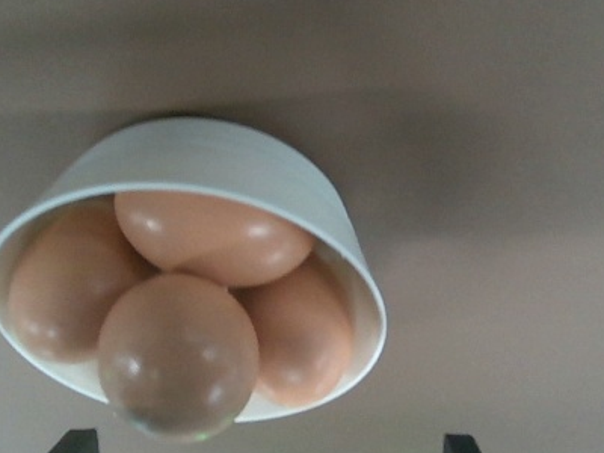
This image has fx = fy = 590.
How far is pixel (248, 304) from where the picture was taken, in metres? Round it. It's roughly 0.19 metres from the lens.
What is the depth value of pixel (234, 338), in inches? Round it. I'd say 6 inches.
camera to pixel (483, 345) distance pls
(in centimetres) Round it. Roughly 26 centimetres from the viewpoint.
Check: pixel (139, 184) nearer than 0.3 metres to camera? yes
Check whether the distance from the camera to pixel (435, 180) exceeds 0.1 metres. yes
